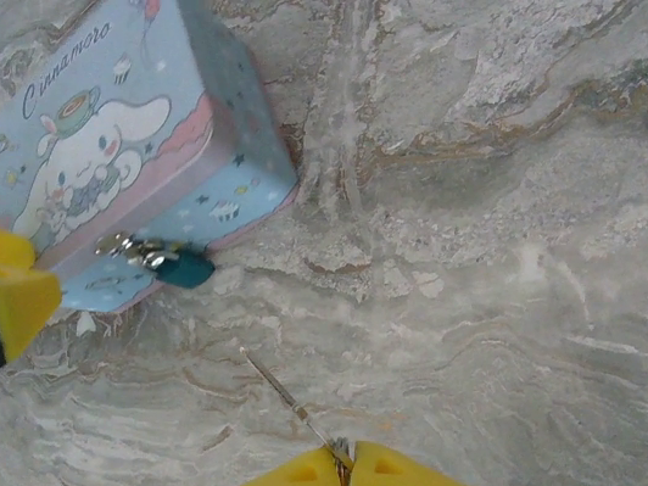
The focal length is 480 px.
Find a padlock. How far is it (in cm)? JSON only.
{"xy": [173, 264], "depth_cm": 26.4}
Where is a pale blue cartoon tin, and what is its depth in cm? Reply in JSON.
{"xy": [144, 133], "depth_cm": 22.6}
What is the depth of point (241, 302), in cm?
27.8
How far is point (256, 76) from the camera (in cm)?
29.0
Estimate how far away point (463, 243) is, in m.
0.22
